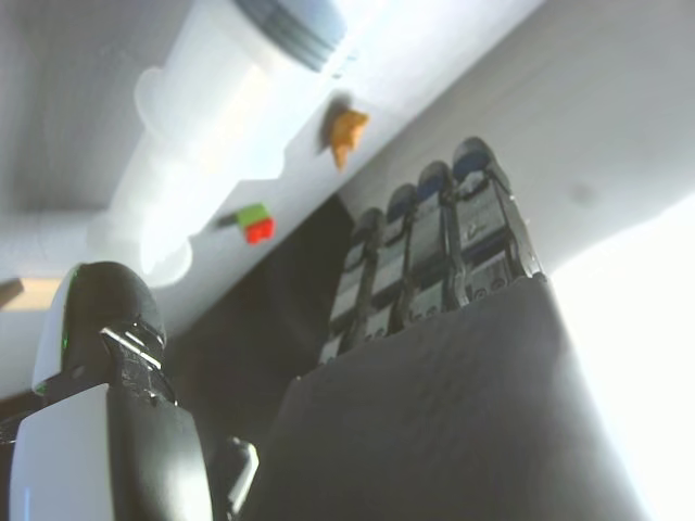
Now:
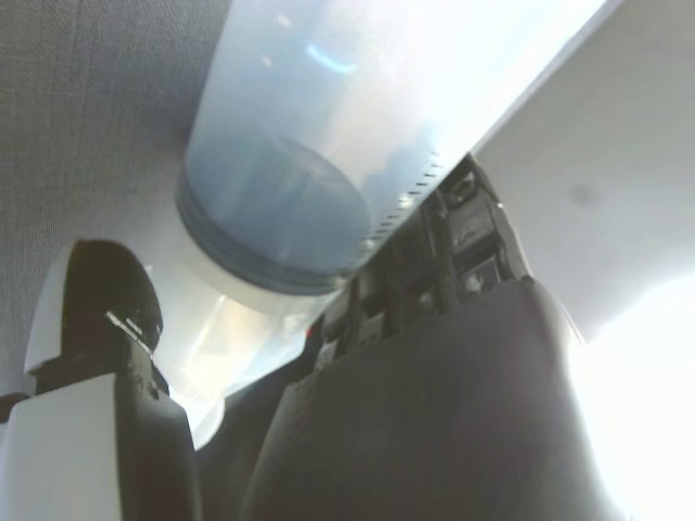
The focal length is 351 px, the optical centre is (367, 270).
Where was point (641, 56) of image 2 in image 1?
[584, 39]
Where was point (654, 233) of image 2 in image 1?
[578, 200]
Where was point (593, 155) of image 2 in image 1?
[537, 123]
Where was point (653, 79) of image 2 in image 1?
[591, 61]
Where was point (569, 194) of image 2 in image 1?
[514, 158]
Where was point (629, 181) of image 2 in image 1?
[563, 150]
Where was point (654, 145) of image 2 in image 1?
[586, 120]
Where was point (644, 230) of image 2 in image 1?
[571, 196]
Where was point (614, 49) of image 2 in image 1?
[564, 29]
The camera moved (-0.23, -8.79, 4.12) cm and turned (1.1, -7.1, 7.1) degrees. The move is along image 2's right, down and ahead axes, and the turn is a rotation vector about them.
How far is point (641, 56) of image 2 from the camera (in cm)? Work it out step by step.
In image 1: (584, 39)
Lens distortion: small
Without the rotation = (584, 39) rotated by (-1.1, 7.1, -7.1) degrees = (612, 0)
Disparity in y = 0 - 56 = -56 px
Pixels from centre = 0 - 270 = -270 px
Depth = (focal length × move down - pixels from centre × move ahead) / disparity = (351 × (-8.79) - (-270) × 4.12) / (-56) = (-3085.29 - (-1112.4)) / (-56) = -1972.89 / (-56) = 35.2 cm
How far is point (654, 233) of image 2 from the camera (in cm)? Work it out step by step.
In image 1: (578, 200)
Lens distortion: small
Without the rotation = (578, 200) rotated by (-1.1, 7.1, -7.1) degrees = (630, 171)
Disparity in y = 171 - 233 = -62 px
Pixels from centre = 171 - 270 = -99 px
Depth = (focal length × move down - pixels from centre × move ahead) / disparity = (351 × (-8.79) - (-99) × 4.12) / (-62) = (-3085.29 - (-407.88)) / (-62) = -2677.41 / (-62) = 43.2 cm
